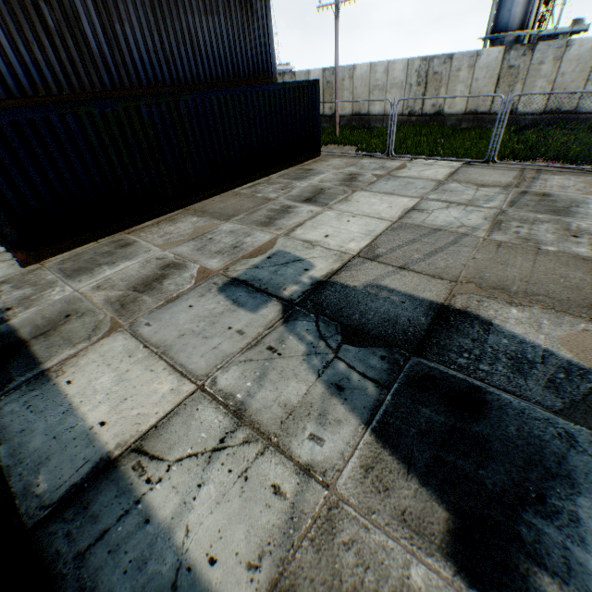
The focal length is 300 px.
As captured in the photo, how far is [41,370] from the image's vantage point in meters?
4.20

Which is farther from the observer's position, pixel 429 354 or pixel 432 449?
pixel 429 354

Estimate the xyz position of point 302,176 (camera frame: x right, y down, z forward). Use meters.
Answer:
(0.24, -4.70, 11.62)

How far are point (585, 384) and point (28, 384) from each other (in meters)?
6.96

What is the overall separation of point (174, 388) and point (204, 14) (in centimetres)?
1331

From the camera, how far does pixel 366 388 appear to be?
11.6ft

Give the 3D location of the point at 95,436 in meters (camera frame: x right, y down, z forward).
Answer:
(-2.24, 1.57, 3.31)

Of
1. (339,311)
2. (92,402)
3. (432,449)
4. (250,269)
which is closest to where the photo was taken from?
(432,449)

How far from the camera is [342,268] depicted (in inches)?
228

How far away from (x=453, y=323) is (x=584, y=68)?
1804 cm

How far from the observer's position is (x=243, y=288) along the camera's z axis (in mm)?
5508

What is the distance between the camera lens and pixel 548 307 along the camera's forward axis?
4457mm

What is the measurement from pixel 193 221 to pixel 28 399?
5.86 metres

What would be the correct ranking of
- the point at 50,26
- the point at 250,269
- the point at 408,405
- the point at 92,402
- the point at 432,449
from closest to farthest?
the point at 432,449
the point at 408,405
the point at 92,402
the point at 250,269
the point at 50,26

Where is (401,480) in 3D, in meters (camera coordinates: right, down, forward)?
(0.97, 1.70, 2.72)

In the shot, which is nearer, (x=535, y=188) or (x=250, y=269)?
(x=250, y=269)

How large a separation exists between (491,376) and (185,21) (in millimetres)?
13825

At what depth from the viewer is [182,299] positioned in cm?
537

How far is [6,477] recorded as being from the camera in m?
3.01

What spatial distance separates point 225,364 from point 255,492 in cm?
167

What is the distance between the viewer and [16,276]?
21.6ft

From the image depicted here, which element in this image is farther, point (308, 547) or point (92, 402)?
point (92, 402)

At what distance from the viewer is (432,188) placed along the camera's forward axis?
928 cm
